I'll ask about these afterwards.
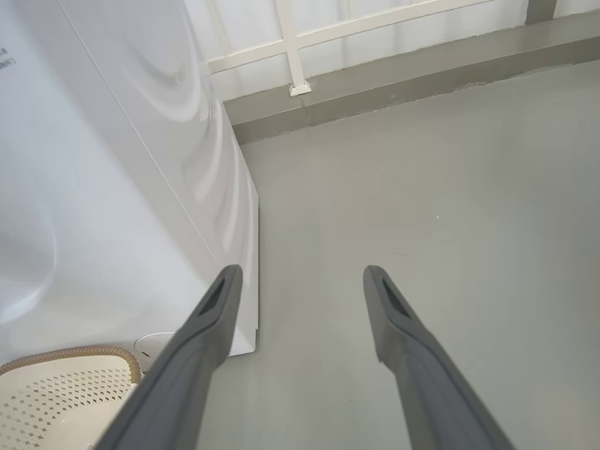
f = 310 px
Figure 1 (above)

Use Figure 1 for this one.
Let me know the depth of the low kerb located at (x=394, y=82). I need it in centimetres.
I'd estimate 98.2cm.
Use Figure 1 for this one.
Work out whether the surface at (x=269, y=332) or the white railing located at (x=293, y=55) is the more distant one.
The white railing located at (x=293, y=55) is further away.
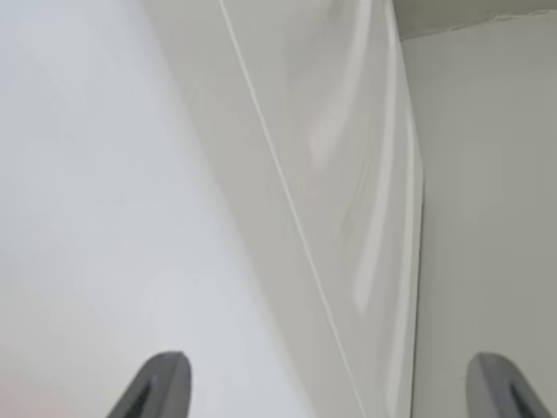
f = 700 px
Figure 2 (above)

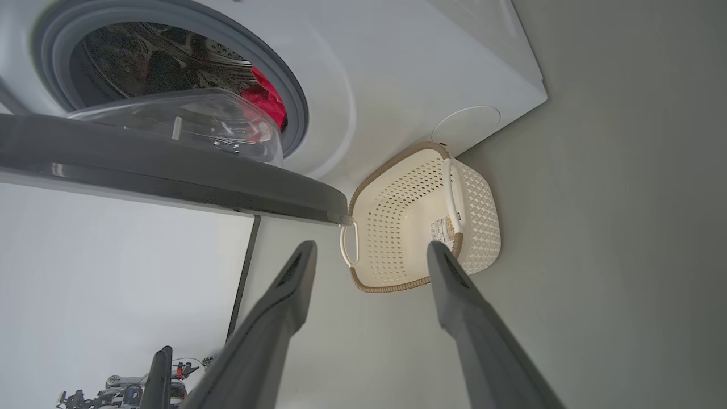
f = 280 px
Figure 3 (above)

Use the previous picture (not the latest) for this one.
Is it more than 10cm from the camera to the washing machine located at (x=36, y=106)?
yep
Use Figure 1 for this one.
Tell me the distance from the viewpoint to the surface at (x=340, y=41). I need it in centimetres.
111.2cm.
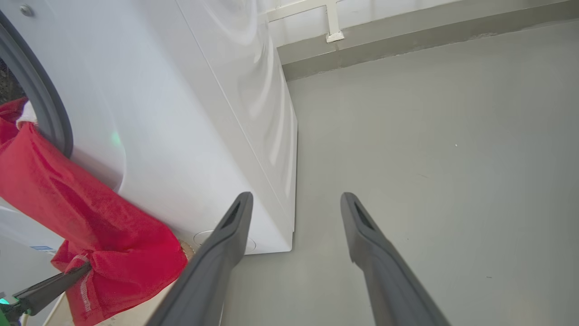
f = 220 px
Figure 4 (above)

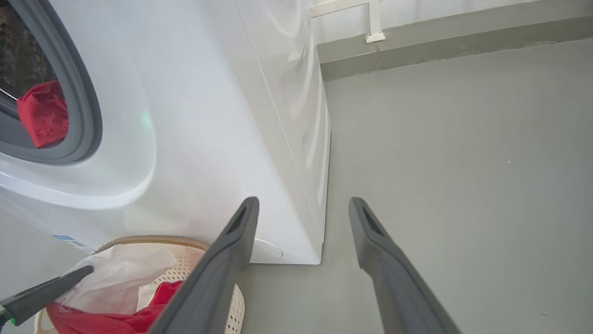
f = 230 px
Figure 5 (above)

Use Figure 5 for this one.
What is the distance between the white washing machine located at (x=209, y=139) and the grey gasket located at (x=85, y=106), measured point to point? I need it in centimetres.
My estimate is 13.1cm.
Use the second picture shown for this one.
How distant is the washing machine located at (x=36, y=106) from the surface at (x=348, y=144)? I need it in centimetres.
Somewhere around 19.8cm.
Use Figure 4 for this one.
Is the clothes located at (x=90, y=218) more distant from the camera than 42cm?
nope
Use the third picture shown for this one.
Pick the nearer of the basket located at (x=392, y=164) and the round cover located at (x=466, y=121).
It looks like the round cover is nearer.
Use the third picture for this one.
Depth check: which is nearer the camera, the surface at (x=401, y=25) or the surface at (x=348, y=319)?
It looks like the surface at (x=401, y=25) is nearer.
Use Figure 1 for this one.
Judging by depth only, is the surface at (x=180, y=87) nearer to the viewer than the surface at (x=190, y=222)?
nope
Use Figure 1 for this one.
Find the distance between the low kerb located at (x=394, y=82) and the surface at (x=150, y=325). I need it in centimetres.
The distance is about 95.5cm.
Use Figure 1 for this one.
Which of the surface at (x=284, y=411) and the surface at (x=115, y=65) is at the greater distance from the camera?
The surface at (x=284, y=411) lies farther out.
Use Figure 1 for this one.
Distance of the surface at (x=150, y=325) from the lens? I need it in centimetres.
The depth is 38.3cm.
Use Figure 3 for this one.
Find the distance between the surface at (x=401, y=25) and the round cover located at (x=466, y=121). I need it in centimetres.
Around 19.7cm, point to point.
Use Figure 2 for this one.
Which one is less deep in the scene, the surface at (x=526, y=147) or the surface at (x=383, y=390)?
The closer one is the surface at (x=383, y=390).
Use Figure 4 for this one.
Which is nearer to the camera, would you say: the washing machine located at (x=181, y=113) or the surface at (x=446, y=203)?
The washing machine located at (x=181, y=113) is closer to the camera.
